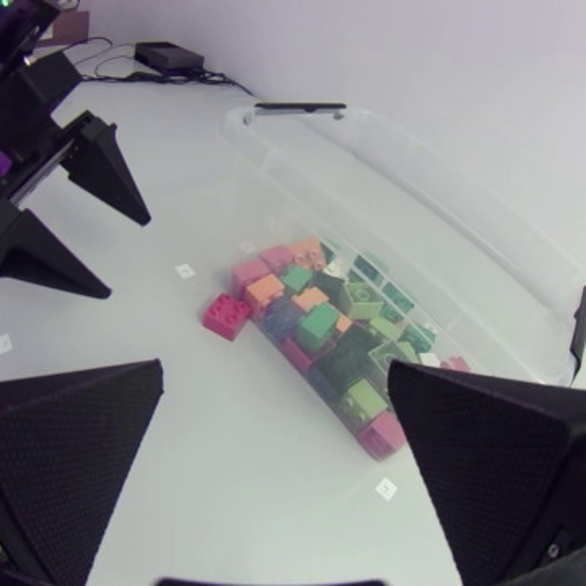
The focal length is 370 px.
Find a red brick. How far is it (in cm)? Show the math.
Position in the image: (222, 314)
Edge pixels: (215, 332), (238, 298)
Apparent size = √((238 − 215)² + (332 − 298)²) = 41 px
Real size ≈ 3.8 cm
Distance = focal length × real size / apparent size = 370 × 3.8 / 41 = 34.3 cm
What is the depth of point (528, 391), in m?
0.055
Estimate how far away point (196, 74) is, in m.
0.870
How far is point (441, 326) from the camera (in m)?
0.160
